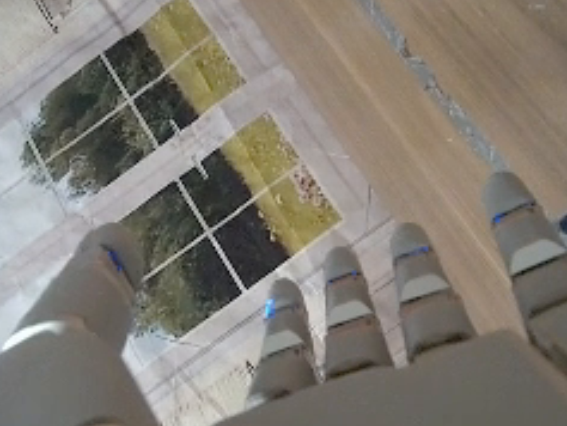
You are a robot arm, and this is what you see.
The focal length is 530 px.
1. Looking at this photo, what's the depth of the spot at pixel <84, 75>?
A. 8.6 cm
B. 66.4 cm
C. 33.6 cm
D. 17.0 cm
B
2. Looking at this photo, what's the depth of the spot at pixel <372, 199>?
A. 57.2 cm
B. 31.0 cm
A
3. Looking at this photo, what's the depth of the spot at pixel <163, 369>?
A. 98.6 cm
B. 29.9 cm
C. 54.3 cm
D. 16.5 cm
C
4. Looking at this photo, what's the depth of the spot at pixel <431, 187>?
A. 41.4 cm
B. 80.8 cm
A
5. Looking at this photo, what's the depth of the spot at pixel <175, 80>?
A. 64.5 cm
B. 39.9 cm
A
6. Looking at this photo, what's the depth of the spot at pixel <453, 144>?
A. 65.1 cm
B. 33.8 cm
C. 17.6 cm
B
